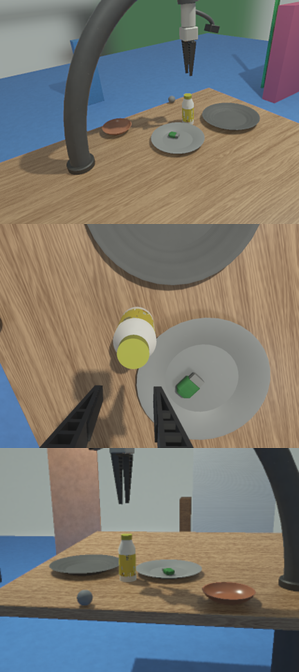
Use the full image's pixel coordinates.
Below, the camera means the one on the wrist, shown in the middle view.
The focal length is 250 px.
Along the camera's viewing axis, the plug located at (189,385) is 36.0 cm out.
Along the camera's viewing axis, the bottle located at (135,338) is 23.0 cm out.
Along the camera's viewing axis, the plate located at (220,370) is 37.0 cm out.
Along the camera's viewing axis, point (249,425) is 40.2 cm out.
Along the camera's viewing axis, point (281,299) is 34.7 cm out.
Along the camera's viewing axis, point (243,377) is 37.1 cm out.
The camera sees point (142,258) at a depth of 31.7 cm.
The extra depth of point (228,354) over point (137,349) is 13.3 cm.
